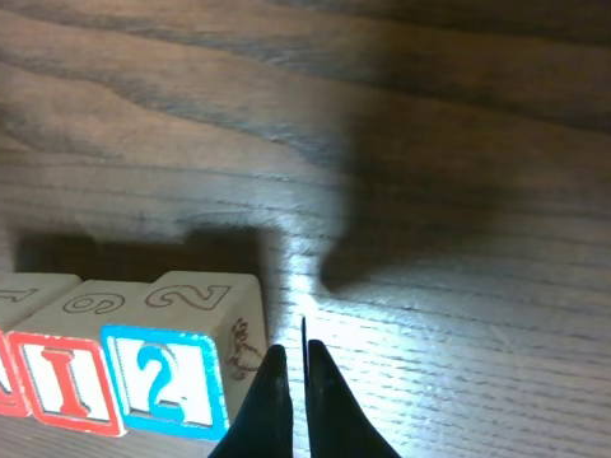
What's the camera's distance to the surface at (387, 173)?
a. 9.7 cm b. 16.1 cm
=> a.
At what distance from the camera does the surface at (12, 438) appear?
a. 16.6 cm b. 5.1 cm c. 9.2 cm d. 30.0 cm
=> a.
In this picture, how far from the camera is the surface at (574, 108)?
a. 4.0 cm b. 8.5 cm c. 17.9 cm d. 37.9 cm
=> b.
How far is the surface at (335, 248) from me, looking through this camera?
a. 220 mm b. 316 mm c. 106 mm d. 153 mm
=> c.
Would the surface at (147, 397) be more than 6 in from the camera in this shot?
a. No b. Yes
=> a.
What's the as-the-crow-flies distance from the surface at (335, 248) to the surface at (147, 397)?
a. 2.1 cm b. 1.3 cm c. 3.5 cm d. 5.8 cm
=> d.
